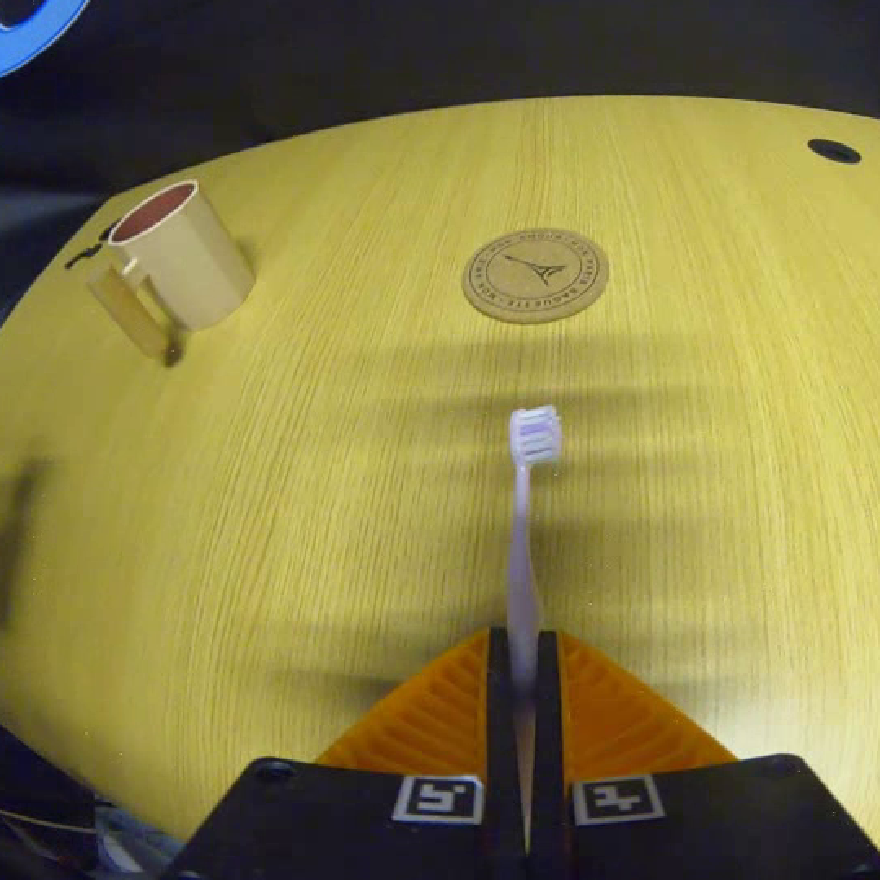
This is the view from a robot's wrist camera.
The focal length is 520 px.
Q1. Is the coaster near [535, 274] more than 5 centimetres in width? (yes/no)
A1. yes

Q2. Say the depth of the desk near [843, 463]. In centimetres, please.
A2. 21.6

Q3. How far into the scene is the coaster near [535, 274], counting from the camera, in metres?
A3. 0.310

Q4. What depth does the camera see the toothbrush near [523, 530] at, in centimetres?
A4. 16.2

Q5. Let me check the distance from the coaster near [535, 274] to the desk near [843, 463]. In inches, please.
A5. 8.4

